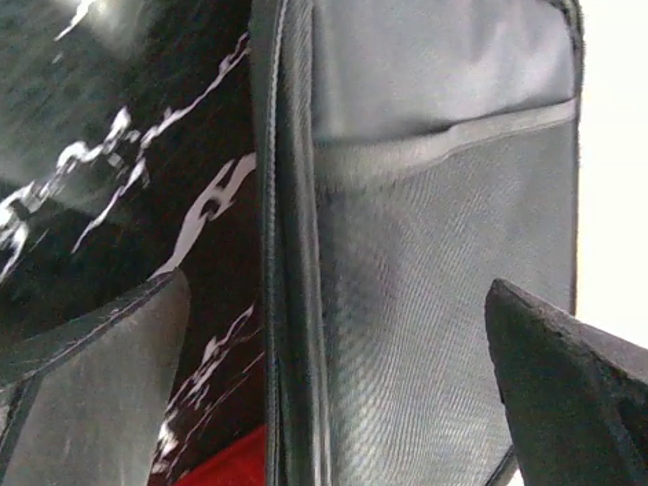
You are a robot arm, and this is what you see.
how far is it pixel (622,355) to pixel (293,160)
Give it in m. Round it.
0.07

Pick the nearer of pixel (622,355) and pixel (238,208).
pixel (622,355)

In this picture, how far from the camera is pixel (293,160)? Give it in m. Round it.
0.10

